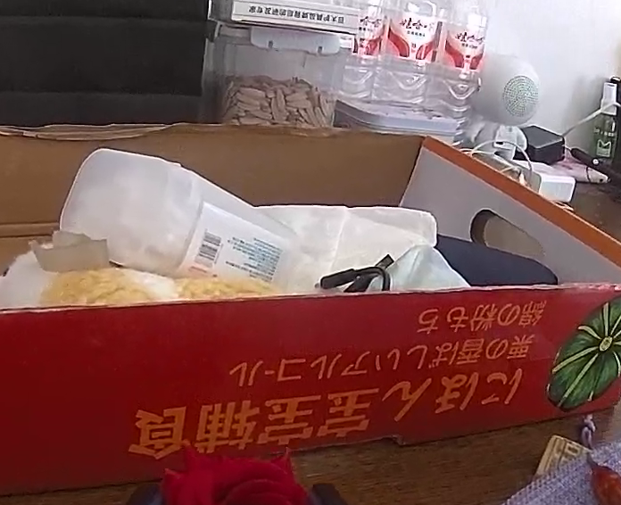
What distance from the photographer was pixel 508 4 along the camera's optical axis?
0.727m

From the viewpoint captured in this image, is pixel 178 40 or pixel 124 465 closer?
pixel 124 465

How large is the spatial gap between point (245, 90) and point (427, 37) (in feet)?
0.741

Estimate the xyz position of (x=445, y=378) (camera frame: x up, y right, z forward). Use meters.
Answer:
(-0.045, 0.050, 0.237)

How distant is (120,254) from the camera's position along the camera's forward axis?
23.9 centimetres

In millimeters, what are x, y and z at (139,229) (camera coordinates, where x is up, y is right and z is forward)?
(9, -63, 242)

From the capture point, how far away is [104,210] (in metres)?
0.249

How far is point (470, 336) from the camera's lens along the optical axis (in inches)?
9.14

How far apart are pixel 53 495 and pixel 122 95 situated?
1.260 feet

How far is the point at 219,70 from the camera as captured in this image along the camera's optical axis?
0.549 m

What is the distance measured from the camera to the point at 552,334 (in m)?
0.252

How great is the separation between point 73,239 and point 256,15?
289 millimetres

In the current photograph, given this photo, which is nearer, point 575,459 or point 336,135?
point 575,459

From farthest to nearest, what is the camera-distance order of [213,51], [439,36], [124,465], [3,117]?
[439,36]
[213,51]
[3,117]
[124,465]

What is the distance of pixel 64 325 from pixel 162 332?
0.091 ft

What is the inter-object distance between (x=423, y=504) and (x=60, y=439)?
125mm

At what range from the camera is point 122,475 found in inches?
7.91

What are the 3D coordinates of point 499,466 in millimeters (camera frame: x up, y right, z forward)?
(-82, 76, 245)

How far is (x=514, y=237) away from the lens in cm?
37.5

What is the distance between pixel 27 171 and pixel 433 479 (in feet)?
0.918

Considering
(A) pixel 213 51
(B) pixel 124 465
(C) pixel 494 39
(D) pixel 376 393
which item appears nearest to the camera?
(B) pixel 124 465

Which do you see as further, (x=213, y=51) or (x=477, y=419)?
(x=213, y=51)

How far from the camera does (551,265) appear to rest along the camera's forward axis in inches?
13.59
